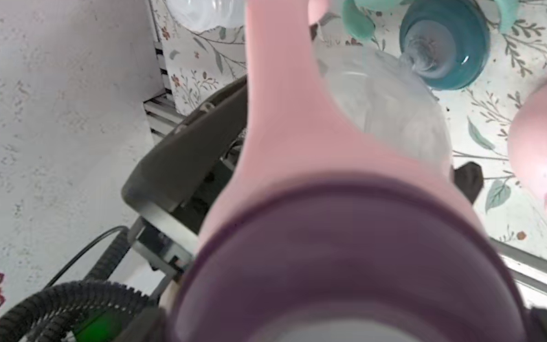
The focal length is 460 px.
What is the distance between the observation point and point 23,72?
65.1cm

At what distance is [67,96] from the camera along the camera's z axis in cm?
69.7

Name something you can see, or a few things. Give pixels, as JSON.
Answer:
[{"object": "purple nipple collar", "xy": [336, 243]}]

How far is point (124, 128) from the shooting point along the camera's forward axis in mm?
768

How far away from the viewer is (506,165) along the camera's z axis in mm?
321

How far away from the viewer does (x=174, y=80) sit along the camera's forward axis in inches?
25.97

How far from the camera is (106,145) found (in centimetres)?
75.9

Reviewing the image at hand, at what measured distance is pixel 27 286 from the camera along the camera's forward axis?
74.7cm

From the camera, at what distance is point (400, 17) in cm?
33.5

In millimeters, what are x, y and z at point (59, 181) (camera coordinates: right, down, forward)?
(-296, 4, 730)
